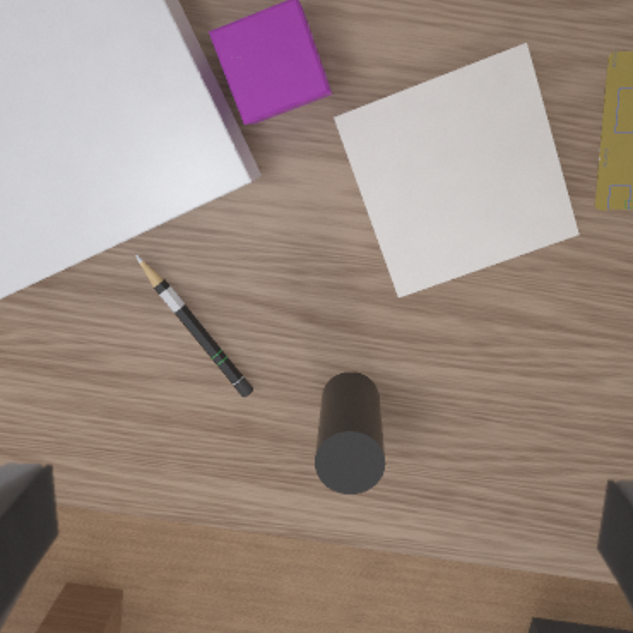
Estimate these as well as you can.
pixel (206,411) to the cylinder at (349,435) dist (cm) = 13
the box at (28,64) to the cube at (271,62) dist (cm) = 12
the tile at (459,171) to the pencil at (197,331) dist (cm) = 18
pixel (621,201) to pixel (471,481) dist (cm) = 20
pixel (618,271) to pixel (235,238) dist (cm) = 23
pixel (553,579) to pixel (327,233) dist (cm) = 144
